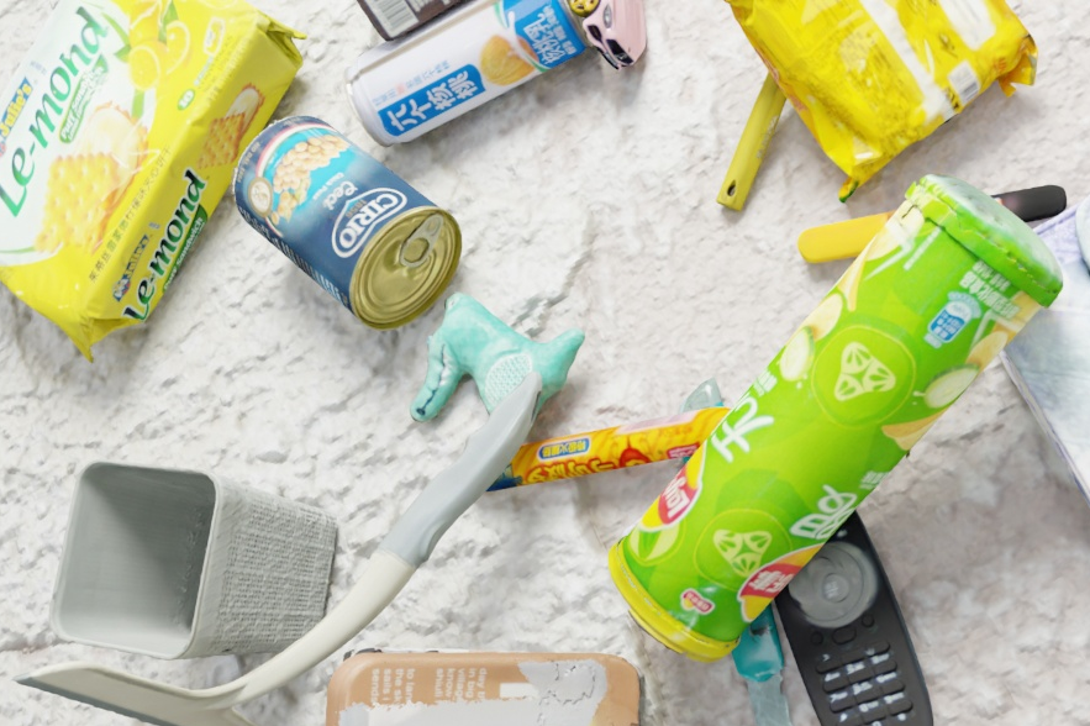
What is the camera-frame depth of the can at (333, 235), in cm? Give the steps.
Opposite edges: (252, 140), (439, 297)
Real size across the view ~ 13.5 cm
Size in the image = sqrt((439 - 252)**2 + (297 - 140)**2) = 244 px
Focal length ~ 1130 px
Depth = focal length * real size / size in the image = 1130 * 13.5 / 244 = 62.5 cm
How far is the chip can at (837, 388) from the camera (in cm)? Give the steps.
Opposite edges: (1010, 209), (644, 628)
Real size across the view ~ 23.3 cm
Size in the image = sqrt((1010 - 644)**2 + (628 - 209)**2) = 556 px
Depth = focal length * real size / size in the image = 1130 * 23.3 / 556 = 47.4 cm
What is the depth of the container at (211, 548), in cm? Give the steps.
Opposite edges: (60, 563), (333, 563)
Real size across the view ~ 14.2 cm
Size in the image = 333 - 60 = 273 px
Depth = focal length * real size / size in the image = 1130 * 14.2 / 273 = 58.8 cm
